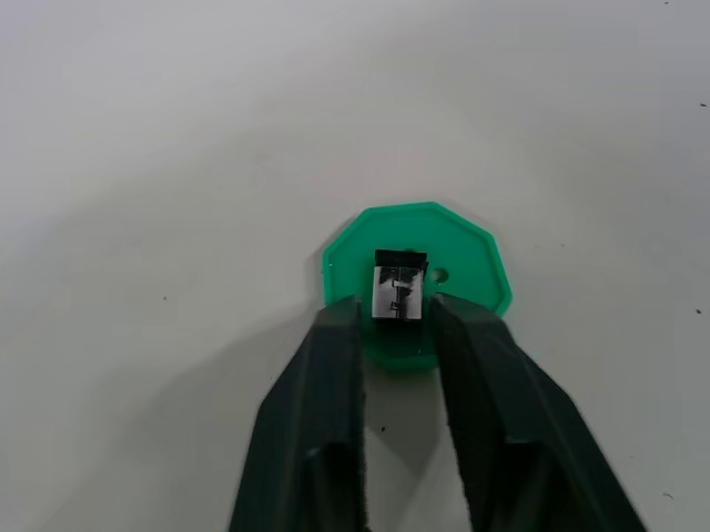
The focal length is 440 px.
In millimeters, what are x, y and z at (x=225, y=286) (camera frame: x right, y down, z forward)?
(-33, 6, 112)

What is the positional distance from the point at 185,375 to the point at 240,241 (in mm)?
38

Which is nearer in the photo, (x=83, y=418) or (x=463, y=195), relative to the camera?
(x=83, y=418)

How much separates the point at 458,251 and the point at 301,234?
42mm

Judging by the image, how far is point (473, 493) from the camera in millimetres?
71

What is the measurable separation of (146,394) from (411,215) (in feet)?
0.26

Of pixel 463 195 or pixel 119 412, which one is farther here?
pixel 463 195

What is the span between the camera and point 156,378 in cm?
10.0

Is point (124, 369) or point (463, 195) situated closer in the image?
point (124, 369)

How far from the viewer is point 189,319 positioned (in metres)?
0.11

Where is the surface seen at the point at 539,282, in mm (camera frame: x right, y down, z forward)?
(47, 4, 111)

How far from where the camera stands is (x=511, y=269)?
0.11 m

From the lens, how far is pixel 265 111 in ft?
0.50

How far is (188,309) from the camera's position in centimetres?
10.9

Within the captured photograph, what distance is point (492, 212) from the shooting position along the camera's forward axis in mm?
124

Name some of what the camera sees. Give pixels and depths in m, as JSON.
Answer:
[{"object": "green disc", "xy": [460, 249], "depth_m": 0.115}, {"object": "receiver", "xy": [399, 288], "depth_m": 0.104}]

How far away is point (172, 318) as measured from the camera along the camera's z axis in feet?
0.35
